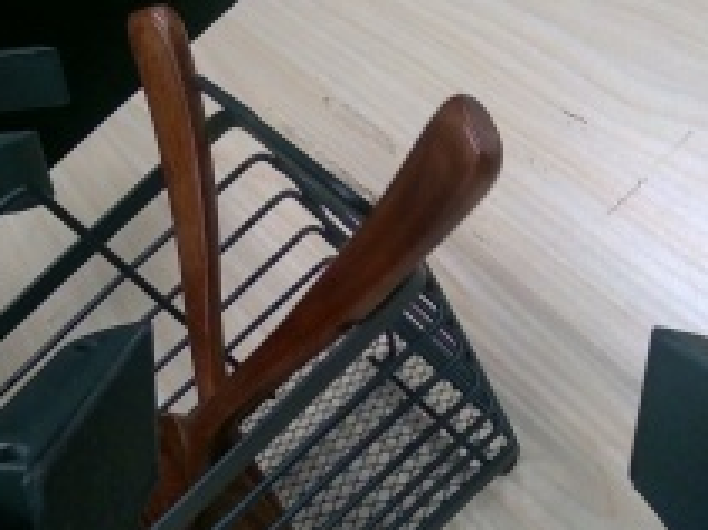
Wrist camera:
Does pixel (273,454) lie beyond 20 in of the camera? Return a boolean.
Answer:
false
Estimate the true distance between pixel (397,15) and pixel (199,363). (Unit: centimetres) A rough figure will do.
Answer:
26 cm
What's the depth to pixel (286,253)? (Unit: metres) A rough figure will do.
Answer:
0.33 m
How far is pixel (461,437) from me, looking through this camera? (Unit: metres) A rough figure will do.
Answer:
0.22 m
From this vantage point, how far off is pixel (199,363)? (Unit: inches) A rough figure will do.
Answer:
7 in
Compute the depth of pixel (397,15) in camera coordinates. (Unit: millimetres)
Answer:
384 mm
